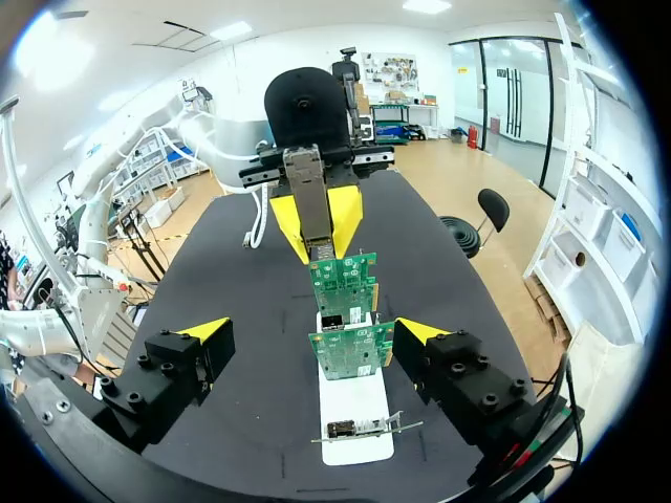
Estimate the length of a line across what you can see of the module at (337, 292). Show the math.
Physical size ≈ 6.8 cm
Opposite edges: (315, 296), (378, 287)
Size in pixels = √((378 - 315)² + (296 - 287)²) = 64 px
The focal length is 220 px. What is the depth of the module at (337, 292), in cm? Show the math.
Distance from the camera = focal length × physical size / size in pixels = 220 × 6.8 / 64 = 23.4 cm
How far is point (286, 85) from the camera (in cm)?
14.1
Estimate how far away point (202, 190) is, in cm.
307.1
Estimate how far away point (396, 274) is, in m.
0.367
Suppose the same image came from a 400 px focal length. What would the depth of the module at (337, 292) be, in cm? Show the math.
Distance from the camera = focal length × physical size / size in pixels = 400 × 6.8 / 64 = 42.5 cm
